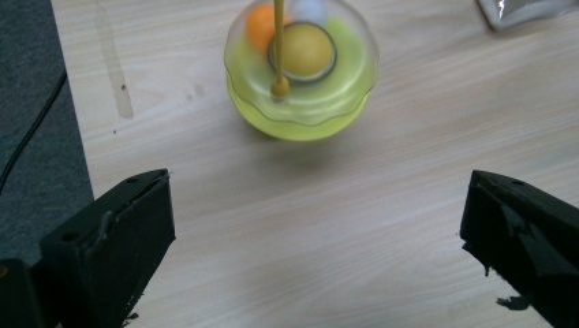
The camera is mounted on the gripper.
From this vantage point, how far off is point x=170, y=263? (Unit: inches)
7.7 in from the camera.
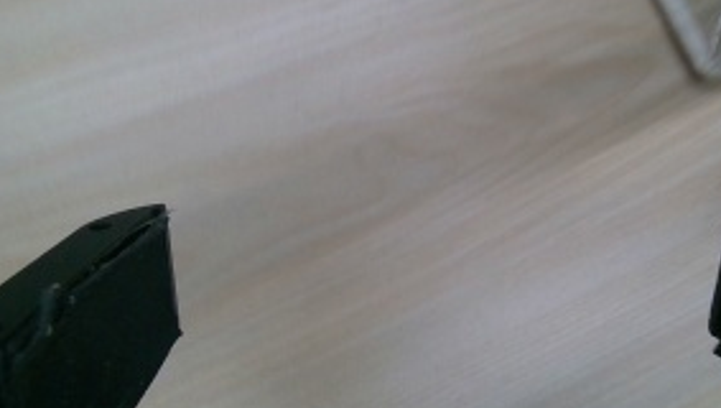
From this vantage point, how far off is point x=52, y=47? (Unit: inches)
8.0 in from the camera.
